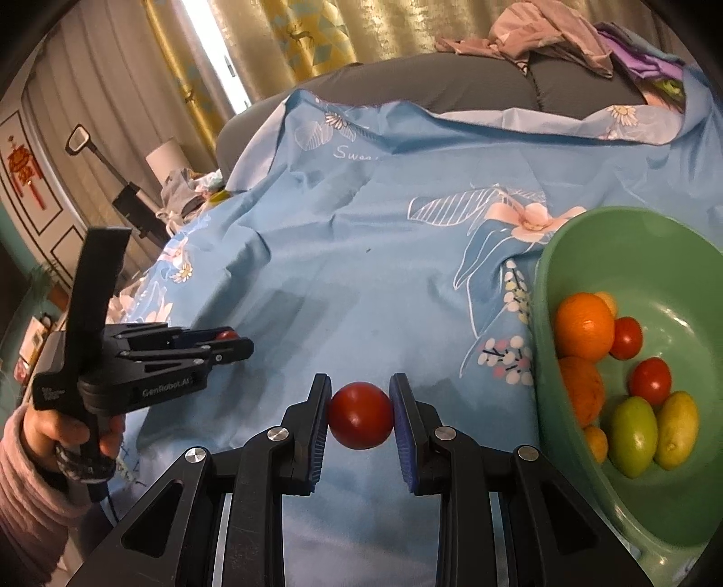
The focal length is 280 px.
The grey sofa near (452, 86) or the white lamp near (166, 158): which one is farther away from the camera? white lamp
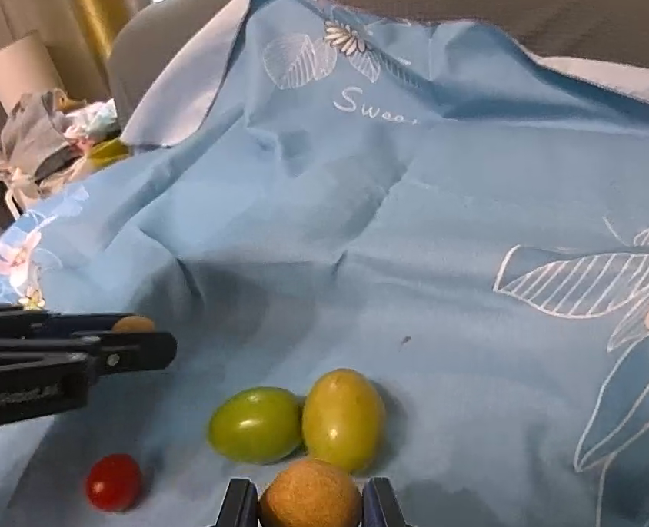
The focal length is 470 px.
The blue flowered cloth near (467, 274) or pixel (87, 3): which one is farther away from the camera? pixel (87, 3)
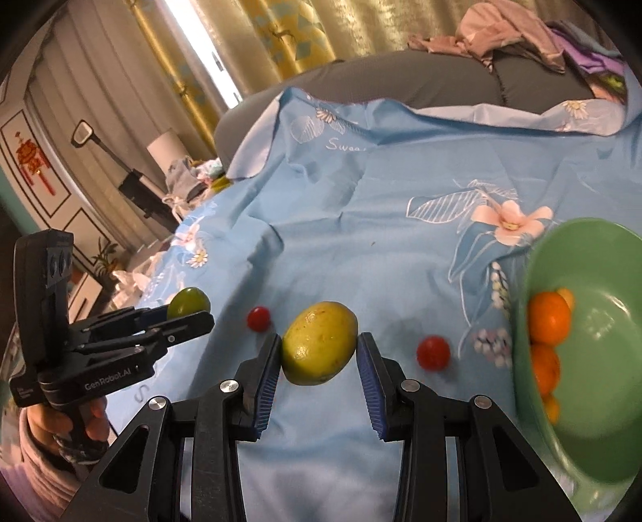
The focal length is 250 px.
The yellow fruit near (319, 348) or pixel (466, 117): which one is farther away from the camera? pixel (466, 117)
